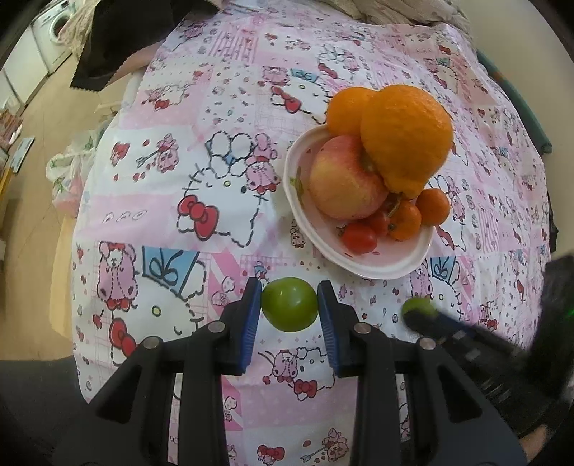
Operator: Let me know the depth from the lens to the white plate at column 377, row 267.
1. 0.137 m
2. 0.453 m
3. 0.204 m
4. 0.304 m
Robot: 3
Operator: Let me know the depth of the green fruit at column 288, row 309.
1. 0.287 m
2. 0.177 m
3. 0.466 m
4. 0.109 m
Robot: 4
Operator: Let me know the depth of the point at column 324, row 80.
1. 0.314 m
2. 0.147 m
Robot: 1
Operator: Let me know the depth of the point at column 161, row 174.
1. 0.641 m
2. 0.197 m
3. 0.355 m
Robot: 2
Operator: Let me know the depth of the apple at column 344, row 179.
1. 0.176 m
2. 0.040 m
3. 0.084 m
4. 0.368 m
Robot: 1
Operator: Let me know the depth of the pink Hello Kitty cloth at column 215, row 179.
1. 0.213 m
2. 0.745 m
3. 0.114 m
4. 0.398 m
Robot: 1
